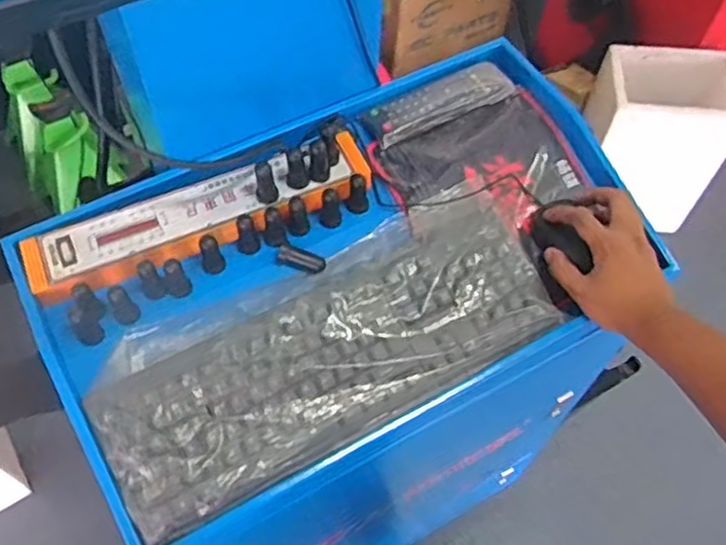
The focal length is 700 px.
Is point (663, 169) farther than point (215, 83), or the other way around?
point (663, 169)

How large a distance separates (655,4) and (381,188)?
142.5 cm

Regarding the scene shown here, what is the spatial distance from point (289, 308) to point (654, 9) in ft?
5.23

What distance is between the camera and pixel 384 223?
28.49 inches

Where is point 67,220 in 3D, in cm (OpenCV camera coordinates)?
(-29.0, -5.1, 68.9)

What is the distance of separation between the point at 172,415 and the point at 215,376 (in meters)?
0.05

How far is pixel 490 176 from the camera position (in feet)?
2.50

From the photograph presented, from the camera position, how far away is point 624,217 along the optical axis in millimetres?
687

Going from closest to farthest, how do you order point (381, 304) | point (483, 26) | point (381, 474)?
point (381, 304) → point (381, 474) → point (483, 26)

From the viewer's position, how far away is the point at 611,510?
1.46m

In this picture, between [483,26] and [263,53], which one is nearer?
[263,53]

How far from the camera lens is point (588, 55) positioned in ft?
6.33

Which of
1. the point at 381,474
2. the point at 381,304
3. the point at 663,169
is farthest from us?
the point at 663,169

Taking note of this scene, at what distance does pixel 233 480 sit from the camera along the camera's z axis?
0.61m

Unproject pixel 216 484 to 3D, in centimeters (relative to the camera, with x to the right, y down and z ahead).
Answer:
(-12.7, 18.4, 60.7)

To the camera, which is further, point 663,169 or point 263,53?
point 663,169

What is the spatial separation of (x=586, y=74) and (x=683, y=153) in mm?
342

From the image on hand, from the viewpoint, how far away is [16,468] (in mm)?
1489

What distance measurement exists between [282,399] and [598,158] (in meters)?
0.43

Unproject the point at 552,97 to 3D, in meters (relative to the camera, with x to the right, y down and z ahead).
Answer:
(0.214, -0.198, 0.793)

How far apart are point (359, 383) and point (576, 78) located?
145.5cm

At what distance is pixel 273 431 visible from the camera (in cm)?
63.1

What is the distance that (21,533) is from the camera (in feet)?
5.27
